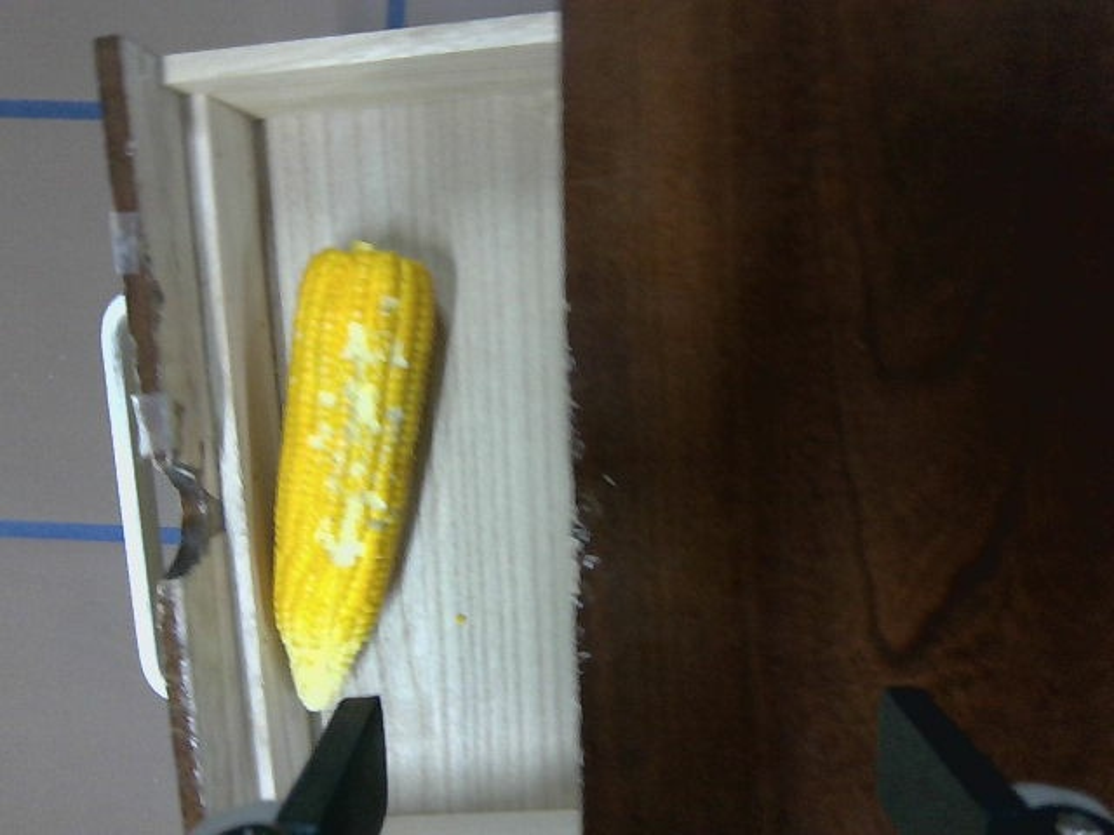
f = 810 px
The span of the corn along its longest direction is 180 millimetres.
In reality, the corn is 47 millimetres wide.
The vector from the corn seen at (366, 300) to the white bent handle seen at (126, 444) has a length of 115 millimetres.
The corn has a depth from the camera of 288 millimetres.
The depth of the white bent handle seen at (126, 444) is 314 millimetres.
